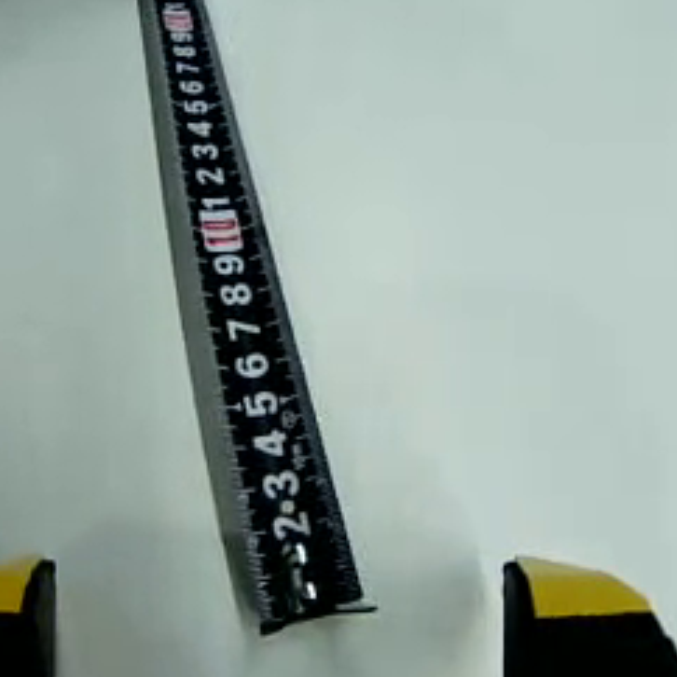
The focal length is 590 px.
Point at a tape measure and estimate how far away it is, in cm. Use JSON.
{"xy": [258, 426], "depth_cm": 13.4}
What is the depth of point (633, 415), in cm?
15.4
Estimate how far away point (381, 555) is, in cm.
13.7
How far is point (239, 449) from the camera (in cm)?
13.2
